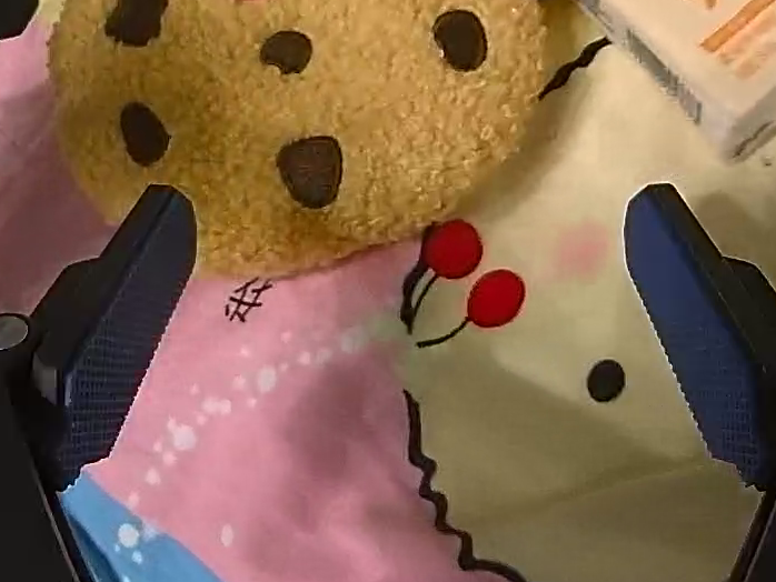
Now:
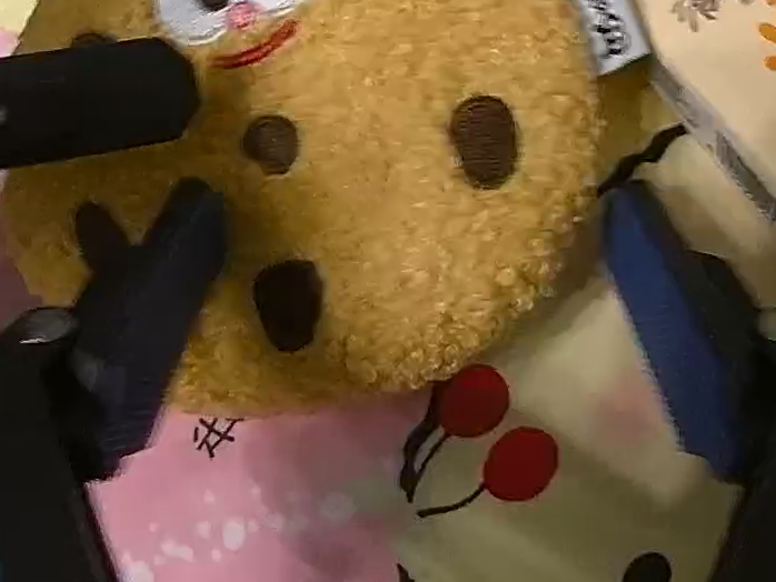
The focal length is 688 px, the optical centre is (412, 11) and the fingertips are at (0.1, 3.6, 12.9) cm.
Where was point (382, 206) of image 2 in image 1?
[387, 86]
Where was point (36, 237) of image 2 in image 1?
[87, 134]
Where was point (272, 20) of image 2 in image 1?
out of view
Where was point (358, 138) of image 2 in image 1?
[364, 40]
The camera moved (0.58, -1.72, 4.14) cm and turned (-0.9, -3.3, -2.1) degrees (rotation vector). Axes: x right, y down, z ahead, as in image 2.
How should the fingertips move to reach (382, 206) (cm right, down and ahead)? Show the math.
Match in image 1: (387, 86)
Lens distortion: small
With the camera's turn undone = (387, 86) rotated by (0.9, 3.3, 2.1) degrees = (424, 75)
Disparity in y = 75 − 206 = -131 px
Pixels from centre = 75 − 11 = 64 px
Depth = (focal length × move down − pixels from centre × move ahead) / disparity = (688 × (-1.72) − 64 × 4.14) / (-131) = (-1183.36 − 264.96) / (-131) = -1448.32 / (-131) = 11.1 cm
Right of the camera = (x − centre x) × depth / focal length = (382 − 412) × 11.1 / 688 = -0.5 cm
Down from the camera = (y − centre y) × depth / focal length = (206 − 11) × 11.1 / 688 = 3.1 cm
From the fingertips = (right, down, depth) − fingertips = (-0.5, 3.1, 11.1) − (0.1, 3.6, 12.9) = (-0.6, -0.5, -1.8) cm
If I closed now, would that point be between the fingertips? yes
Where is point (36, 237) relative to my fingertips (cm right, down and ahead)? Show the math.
Match in image 1: (87, 134)
Lens distortion: too large to triangulate
Depth ≈ 11.1 cm
Right of the camera ≈ -7.1 cm
Down from the camera ≈ 4.3 cm
From the fingertips = (right, down, depth) − fingertips = (-7.1, 4.3, 11.1) − (0.1, 3.6, 12.9) = (-7.2, 0.7, -1.8) cm
If I closed now, would that point be between the fingertips? no
